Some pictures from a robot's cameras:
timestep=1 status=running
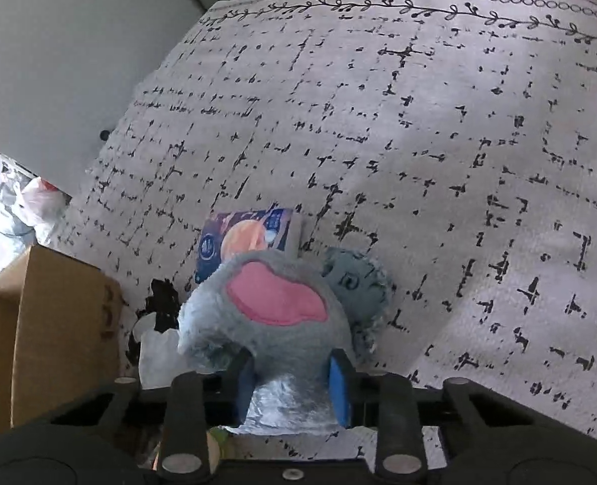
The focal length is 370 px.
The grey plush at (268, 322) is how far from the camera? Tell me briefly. It's roughly 137 millimeters from the lens.
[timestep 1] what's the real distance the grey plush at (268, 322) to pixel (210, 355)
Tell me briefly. About 27 millimeters.
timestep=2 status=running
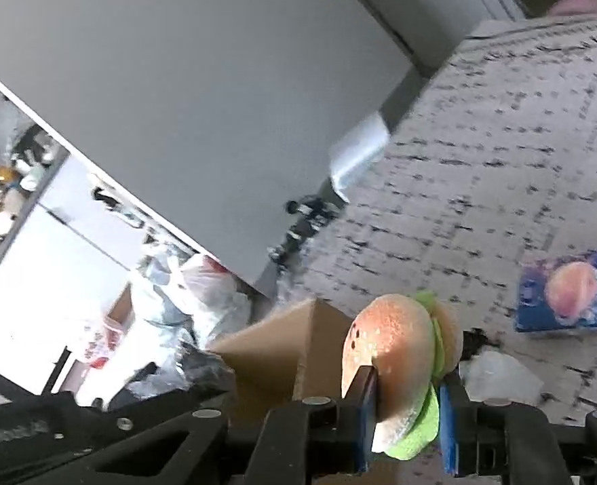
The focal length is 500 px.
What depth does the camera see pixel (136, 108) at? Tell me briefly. It's 1301 millimeters away.
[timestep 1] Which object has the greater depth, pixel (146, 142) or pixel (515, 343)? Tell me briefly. Probably pixel (146, 142).
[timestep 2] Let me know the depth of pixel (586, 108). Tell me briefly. Roughly 367 millimeters from the viewpoint.
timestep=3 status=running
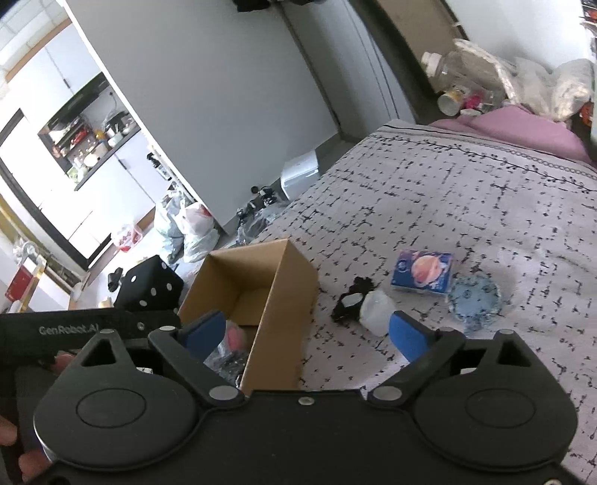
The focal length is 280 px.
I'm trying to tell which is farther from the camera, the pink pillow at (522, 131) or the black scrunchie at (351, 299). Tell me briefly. The pink pillow is farther.
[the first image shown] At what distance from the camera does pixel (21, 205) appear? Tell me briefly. About 1080 millimeters from the camera.
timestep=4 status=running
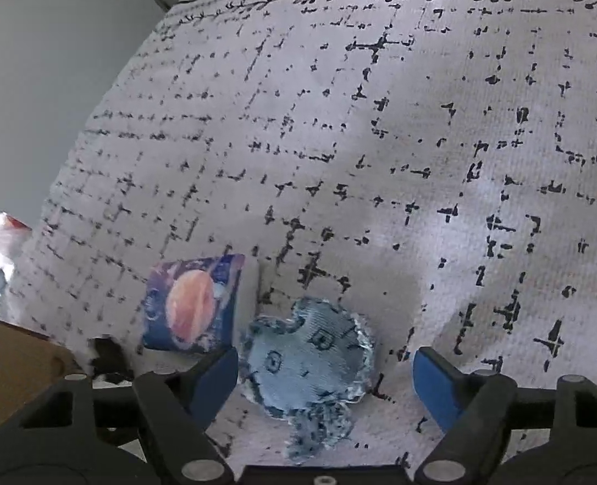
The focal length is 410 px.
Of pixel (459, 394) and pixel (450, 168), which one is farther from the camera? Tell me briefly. Pixel (450, 168) sits farther back.
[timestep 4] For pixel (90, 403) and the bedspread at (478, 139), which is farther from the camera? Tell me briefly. It would be the bedspread at (478, 139).
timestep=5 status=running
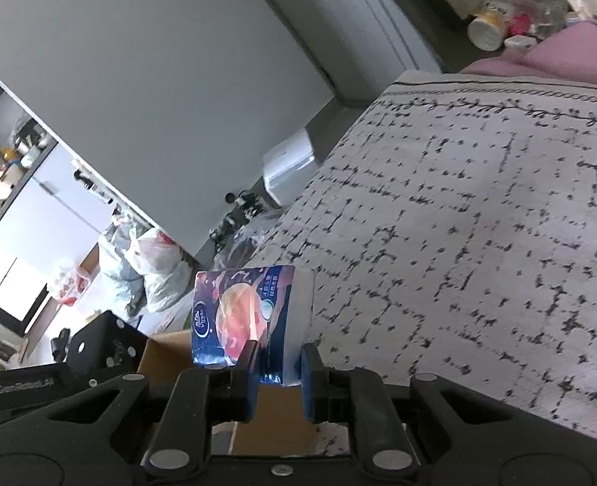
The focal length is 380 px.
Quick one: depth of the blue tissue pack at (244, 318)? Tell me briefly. Around 153 millimeters.
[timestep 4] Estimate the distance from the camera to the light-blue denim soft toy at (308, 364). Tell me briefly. Somewhere near 164 millimeters.
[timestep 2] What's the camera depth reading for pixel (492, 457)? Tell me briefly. Roughly 85 millimeters from the viewpoint.
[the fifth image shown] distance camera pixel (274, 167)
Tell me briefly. Close to 1322 millimeters.
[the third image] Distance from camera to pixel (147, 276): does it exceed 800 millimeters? yes
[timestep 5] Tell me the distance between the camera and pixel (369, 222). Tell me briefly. Somewhere near 403 millimeters.
